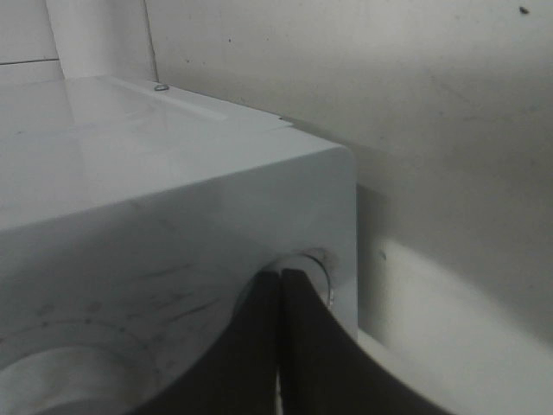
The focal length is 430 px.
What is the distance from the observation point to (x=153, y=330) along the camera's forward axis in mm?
104

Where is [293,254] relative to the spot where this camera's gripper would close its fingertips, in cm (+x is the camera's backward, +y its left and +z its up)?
(-0.2, -0.5, 1.3)

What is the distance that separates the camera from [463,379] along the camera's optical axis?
0.417 feet

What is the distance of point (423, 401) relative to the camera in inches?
2.45

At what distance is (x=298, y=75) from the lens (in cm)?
16.8

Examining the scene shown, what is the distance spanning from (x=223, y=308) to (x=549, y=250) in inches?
3.08

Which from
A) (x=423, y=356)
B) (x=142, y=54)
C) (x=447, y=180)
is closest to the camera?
(x=447, y=180)

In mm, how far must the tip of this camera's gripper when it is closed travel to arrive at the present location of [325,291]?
19

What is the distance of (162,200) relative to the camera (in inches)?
3.95

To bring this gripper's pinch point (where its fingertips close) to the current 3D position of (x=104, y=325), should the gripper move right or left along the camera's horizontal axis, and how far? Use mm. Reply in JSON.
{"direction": "left", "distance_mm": 39}

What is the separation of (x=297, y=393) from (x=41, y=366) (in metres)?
0.055

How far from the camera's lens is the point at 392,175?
0.439 ft

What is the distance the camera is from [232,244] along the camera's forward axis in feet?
0.365

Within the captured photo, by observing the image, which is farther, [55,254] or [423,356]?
[423,356]

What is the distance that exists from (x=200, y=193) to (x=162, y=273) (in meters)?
0.021

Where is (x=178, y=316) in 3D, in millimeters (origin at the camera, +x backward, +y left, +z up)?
(-107, 24, -31)

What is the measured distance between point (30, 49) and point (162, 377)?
756 mm

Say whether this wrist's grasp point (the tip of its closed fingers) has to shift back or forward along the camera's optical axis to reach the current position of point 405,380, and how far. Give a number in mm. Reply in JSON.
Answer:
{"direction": "forward", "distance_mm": 31}

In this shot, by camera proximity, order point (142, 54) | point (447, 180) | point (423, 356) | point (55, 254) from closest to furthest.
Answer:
point (55, 254) < point (447, 180) < point (423, 356) < point (142, 54)

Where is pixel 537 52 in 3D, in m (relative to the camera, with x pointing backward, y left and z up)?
(-0.089, -0.053, 0.028)

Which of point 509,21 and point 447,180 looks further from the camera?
point 447,180

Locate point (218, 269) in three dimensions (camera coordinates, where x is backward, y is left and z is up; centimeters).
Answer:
(-11.1, 1.5, -2.0)

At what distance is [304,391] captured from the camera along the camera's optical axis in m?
0.065

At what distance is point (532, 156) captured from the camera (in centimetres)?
9.5

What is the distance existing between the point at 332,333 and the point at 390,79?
0.077 meters
